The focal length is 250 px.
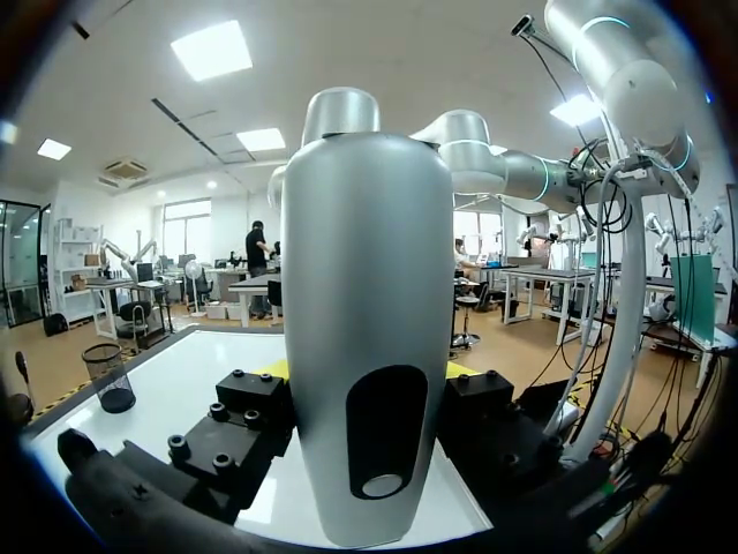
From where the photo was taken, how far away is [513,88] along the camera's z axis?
1.584 m

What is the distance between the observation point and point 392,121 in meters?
2.623

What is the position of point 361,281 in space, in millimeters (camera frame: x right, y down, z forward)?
(-2, 3, 64)

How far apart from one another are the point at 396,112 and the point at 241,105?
1748mm

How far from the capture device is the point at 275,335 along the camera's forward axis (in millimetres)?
668

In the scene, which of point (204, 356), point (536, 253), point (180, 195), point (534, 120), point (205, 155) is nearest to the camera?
point (204, 356)

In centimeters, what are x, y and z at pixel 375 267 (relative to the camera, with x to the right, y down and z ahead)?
(0.2, -0.1, 6.4)

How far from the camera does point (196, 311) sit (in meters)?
3.525

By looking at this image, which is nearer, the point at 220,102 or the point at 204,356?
the point at 204,356

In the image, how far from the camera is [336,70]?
1.623 meters

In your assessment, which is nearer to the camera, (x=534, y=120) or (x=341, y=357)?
(x=341, y=357)

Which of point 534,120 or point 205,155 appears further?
point 205,155

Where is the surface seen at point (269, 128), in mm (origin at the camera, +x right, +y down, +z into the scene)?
(-1251, -1787, 2541)

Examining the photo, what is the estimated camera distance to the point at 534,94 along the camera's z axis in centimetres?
156.7

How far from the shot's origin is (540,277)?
7.270ft

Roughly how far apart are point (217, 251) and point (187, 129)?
3293 mm

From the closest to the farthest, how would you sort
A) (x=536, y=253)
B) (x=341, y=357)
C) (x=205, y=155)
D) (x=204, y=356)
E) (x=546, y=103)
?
(x=341, y=357)
(x=204, y=356)
(x=546, y=103)
(x=205, y=155)
(x=536, y=253)

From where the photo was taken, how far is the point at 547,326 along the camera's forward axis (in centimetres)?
259.5

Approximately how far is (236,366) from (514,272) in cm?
319.0

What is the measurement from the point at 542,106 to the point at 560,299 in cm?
256.8

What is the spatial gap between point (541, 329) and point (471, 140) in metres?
3.112

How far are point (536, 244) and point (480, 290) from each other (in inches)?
144.82

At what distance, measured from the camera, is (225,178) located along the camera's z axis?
3845mm
